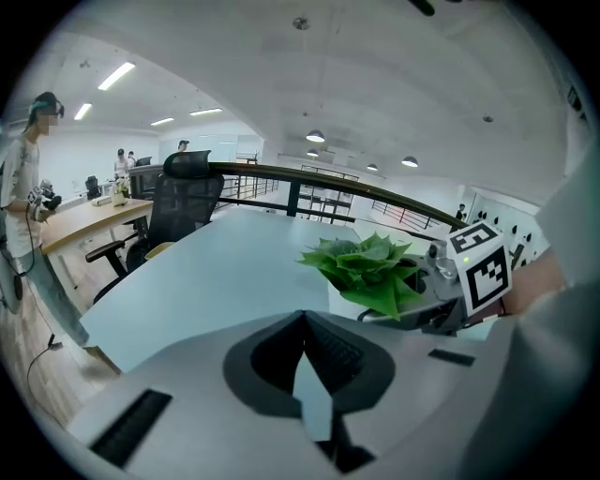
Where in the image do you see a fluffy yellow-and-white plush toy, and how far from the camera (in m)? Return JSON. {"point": null, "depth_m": null}
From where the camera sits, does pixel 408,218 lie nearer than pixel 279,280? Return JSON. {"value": false}
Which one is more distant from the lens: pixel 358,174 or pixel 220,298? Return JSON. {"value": "pixel 358,174"}
